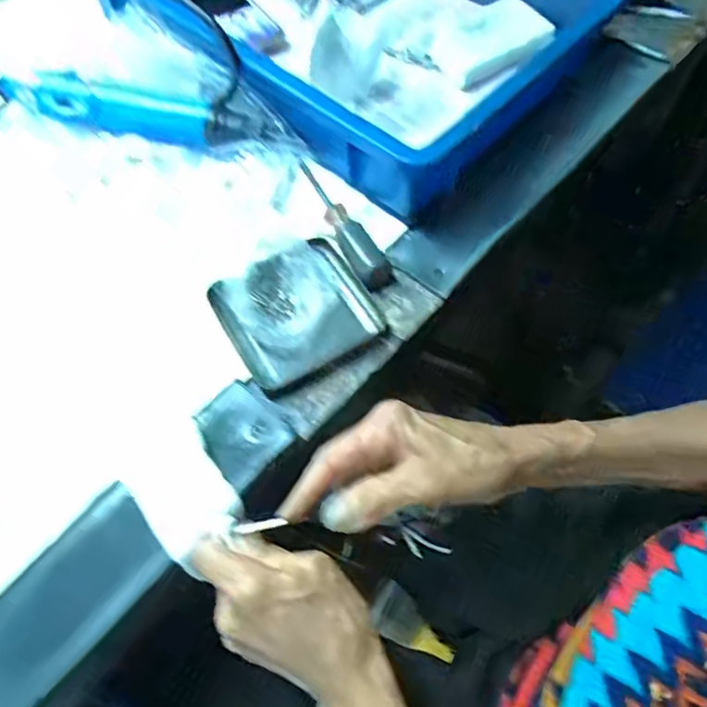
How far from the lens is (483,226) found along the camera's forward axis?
0.425 m

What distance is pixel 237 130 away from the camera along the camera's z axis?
454 millimetres

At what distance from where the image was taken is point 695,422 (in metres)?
0.319

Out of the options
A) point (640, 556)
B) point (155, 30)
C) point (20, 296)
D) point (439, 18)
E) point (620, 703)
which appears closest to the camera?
point (620, 703)

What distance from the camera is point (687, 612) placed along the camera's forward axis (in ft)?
0.895

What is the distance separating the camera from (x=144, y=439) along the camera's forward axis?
0.419 meters

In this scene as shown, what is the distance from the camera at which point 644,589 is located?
0.297 metres

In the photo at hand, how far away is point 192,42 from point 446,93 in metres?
0.220

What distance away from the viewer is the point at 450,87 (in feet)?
1.689

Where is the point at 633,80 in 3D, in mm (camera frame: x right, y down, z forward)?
(257, -250, 524)

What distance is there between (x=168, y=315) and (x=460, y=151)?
0.242 m

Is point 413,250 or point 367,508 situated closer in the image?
point 367,508

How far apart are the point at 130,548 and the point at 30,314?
0.214 m

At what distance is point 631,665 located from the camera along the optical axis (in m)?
0.284

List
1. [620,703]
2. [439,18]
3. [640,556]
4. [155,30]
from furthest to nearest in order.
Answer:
[439,18] → [155,30] → [640,556] → [620,703]

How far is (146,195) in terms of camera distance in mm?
448

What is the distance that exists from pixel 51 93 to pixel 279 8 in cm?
28.1

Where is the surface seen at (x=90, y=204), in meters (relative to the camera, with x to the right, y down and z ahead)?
(-0.207, -0.117, 0.448)

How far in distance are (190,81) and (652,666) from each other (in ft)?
1.702

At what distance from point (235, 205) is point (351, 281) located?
0.399ft

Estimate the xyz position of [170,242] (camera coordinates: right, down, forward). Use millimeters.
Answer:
(-141, -85, 440)

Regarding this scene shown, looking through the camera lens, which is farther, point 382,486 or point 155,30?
point 155,30

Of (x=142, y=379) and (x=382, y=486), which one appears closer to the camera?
(x=382, y=486)
